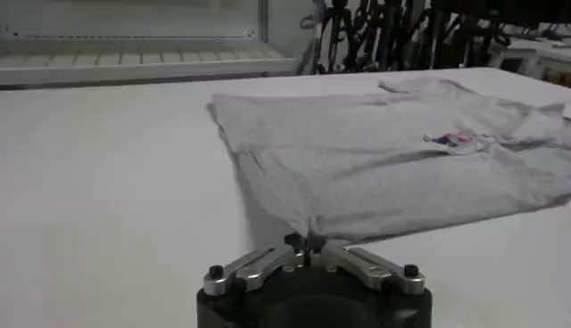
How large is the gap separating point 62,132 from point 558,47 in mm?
1973

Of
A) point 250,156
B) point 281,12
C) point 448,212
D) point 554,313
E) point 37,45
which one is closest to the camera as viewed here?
point 554,313

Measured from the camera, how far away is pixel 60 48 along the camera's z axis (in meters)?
0.92

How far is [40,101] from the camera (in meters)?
0.43

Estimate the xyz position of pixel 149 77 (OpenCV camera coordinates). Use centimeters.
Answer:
(-38.9, -25.4, 84.4)

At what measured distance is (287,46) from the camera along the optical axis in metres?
1.36

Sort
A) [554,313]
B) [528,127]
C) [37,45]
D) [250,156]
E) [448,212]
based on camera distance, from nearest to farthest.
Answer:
[554,313]
[448,212]
[250,156]
[528,127]
[37,45]

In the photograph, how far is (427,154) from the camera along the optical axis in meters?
0.35

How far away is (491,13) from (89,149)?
1893mm

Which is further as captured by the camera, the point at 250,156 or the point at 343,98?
the point at 343,98

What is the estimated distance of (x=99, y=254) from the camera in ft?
0.71

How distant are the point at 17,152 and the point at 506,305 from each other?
0.47 metres

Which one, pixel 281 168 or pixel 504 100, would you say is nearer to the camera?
pixel 281 168

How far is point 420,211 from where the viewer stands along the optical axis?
0.883 ft

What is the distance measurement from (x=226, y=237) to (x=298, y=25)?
1.26 m

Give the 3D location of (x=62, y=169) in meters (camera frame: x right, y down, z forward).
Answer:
(-0.227, 0.005, 0.298)

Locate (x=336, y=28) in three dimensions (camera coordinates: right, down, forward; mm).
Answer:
(202, -527, 1126)

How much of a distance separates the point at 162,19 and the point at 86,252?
43.15 inches

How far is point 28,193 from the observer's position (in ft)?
0.87

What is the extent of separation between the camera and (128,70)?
81.5 centimetres

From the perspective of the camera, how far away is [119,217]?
247 mm

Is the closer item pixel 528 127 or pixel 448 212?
pixel 448 212

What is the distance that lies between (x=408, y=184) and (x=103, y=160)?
1.060 ft
